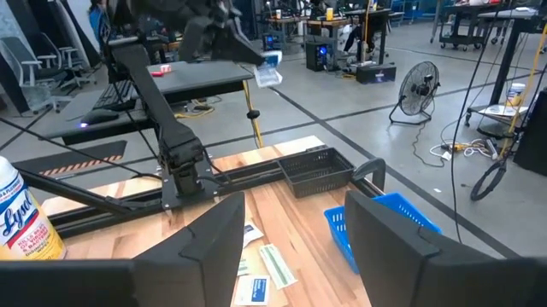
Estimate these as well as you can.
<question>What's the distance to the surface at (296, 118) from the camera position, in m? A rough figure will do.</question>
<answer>3.3</answer>
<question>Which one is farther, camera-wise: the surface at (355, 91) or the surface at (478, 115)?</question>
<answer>surface at (355, 91)</answer>
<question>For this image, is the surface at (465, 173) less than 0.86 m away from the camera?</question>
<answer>nope</answer>
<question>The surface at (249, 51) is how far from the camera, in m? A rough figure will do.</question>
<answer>0.4</answer>
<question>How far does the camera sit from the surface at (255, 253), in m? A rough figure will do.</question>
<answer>0.5</answer>
